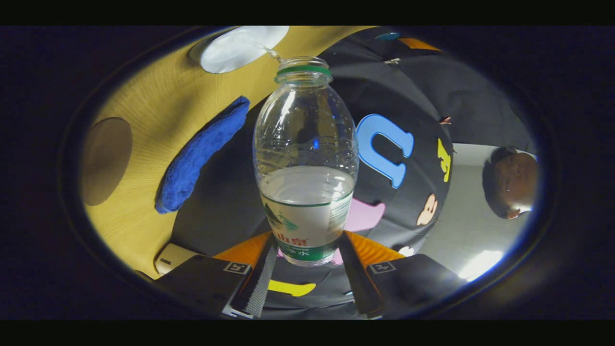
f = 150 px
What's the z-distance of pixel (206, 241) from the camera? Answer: roughly 0.342 m
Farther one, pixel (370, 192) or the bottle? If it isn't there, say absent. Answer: pixel (370, 192)
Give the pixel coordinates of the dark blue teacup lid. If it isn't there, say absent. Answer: absent
